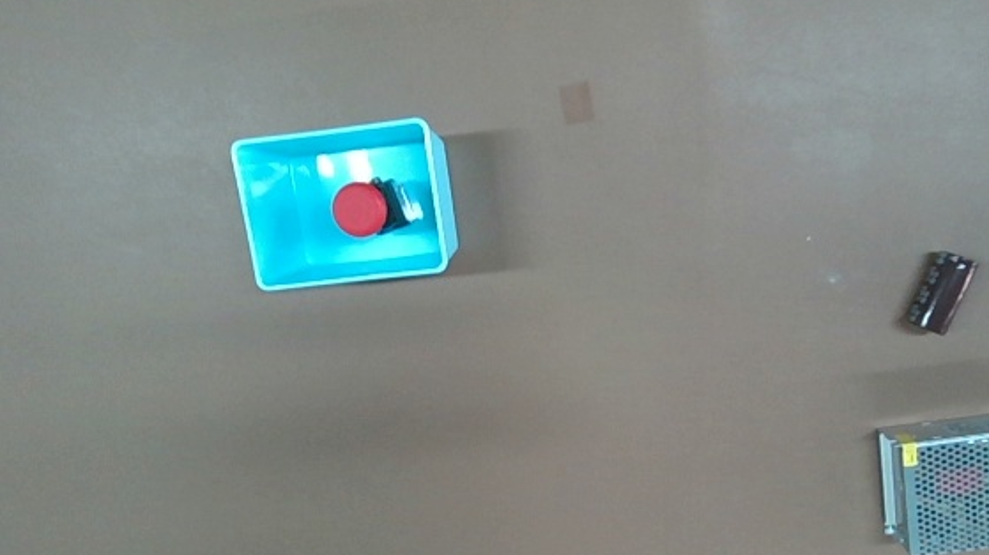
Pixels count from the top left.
the red button breadth (cm) = 3.7
the red button observed depth (cm) = 47.5
